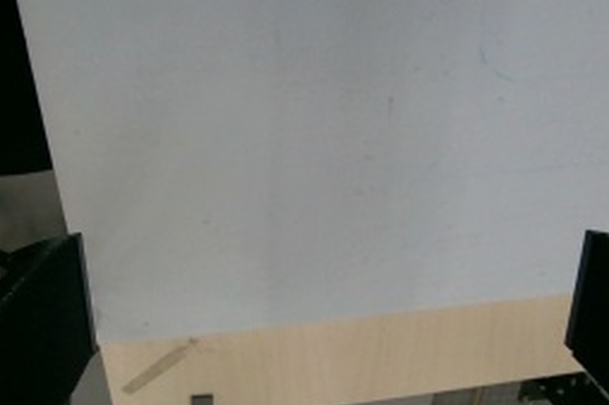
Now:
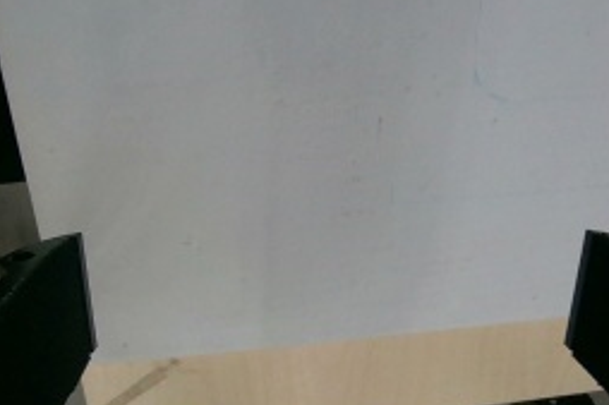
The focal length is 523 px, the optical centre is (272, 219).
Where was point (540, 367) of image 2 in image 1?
[547, 345]
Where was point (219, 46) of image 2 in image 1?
[235, 30]
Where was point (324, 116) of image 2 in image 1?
[337, 96]
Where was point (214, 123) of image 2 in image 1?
[231, 104]
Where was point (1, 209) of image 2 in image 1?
[12, 207]
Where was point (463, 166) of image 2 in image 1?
[471, 144]
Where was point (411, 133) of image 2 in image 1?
[420, 112]
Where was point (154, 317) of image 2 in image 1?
[174, 296]
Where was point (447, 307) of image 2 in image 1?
[456, 284]
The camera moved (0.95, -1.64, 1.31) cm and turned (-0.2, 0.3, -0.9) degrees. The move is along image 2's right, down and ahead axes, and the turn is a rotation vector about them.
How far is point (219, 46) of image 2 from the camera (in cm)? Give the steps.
Match in image 1: (235, 30)
Lens distortion: small
Corrected for the turn = (235, 30) rotated by (0.2, -0.3, 0.9) degrees = (235, 27)
Disparity in y = 27 - 46 = -19 px
Pixels from centre = 27 - 219 = -192 px
Depth = (focal length · move down - pixels from centre · move ahead) / disparity = (523 · (-1.64) - (-192) · 1.31) / (-19) = (-857.72 - (-251.52)) / (-19) = -606.2 / (-19) = 31.9 cm
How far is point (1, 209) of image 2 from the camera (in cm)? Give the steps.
Match in image 1: (12, 207)
Lens distortion: small
Corrected for the turn = (12, 207) rotated by (0.2, -0.3, 0.9) degrees = (9, 201)
Disparity in x = 9 - 1 = 8 px, too small to triangulate
Depth ≈ 101.2 cm
